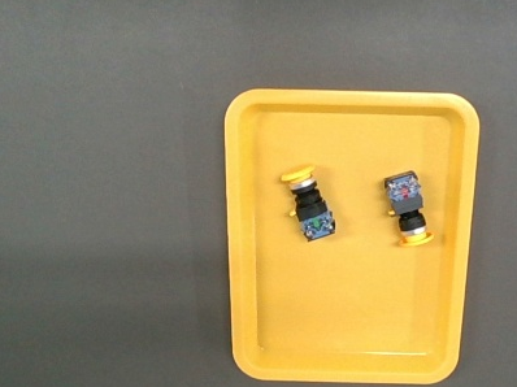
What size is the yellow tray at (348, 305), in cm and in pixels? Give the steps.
Real span ≈ 33.0 cm
Edges: (345, 380), (352, 92)
Span in pixels = sqrt((352 - 345)^2 + (380 - 92)^2) = 288 px
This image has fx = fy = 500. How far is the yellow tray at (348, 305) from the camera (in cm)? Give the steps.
Distance from the camera = focal length * real span / span in pixels = 500 * 33.0 / 288 = 57.3 cm
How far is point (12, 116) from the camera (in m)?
0.56
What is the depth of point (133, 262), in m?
0.60
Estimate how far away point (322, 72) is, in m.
0.53
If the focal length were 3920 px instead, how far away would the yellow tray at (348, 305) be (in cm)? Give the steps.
Distance from the camera = focal length * real span / span in pixels = 3920 * 33.0 / 288 = 449.2 cm
